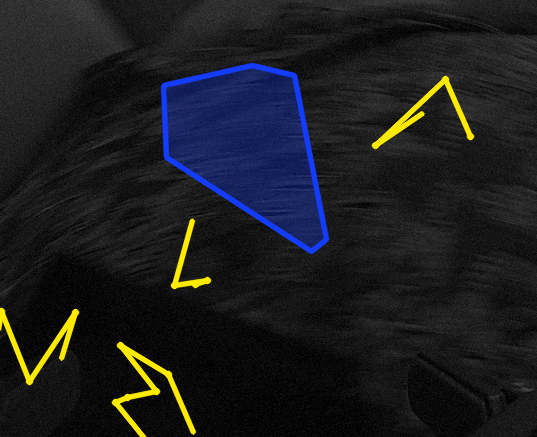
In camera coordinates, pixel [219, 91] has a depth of 406 mm.
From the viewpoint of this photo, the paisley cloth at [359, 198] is 262 mm away.
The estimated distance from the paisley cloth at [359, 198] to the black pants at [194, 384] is 119 mm.
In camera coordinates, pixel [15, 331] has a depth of 277 mm.
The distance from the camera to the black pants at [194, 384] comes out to 218 mm.
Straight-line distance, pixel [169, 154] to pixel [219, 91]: 77 mm.
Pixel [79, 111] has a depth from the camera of 535 mm.
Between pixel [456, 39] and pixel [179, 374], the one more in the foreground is pixel [179, 374].
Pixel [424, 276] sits 219 mm from the camera.
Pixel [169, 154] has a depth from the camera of 360 mm.
